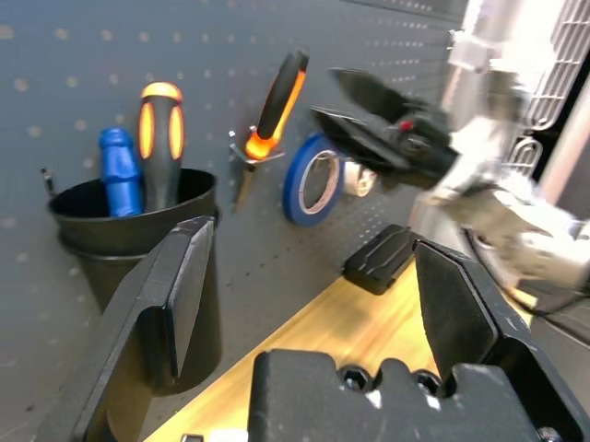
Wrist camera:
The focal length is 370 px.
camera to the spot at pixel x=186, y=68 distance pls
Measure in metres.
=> about 0.262m
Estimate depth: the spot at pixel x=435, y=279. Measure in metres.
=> about 0.111m
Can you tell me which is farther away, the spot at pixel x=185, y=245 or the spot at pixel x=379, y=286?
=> the spot at pixel x=379, y=286
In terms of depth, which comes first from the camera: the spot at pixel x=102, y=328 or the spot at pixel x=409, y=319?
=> the spot at pixel x=102, y=328
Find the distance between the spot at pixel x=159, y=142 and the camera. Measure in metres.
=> about 0.220m
